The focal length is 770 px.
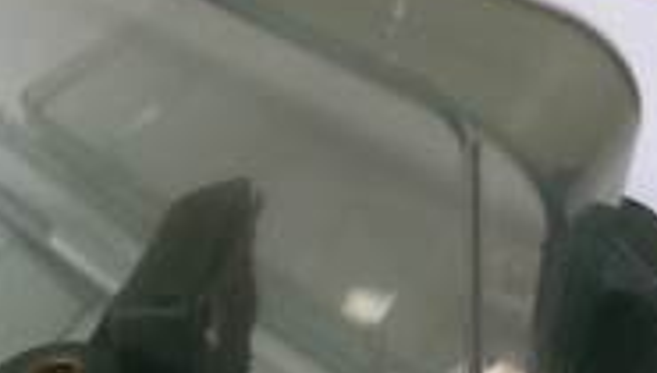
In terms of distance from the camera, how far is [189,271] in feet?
0.263

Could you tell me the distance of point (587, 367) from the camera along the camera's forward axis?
0.302ft

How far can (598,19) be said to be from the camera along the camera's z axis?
0.901ft

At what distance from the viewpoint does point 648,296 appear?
0.256 feet
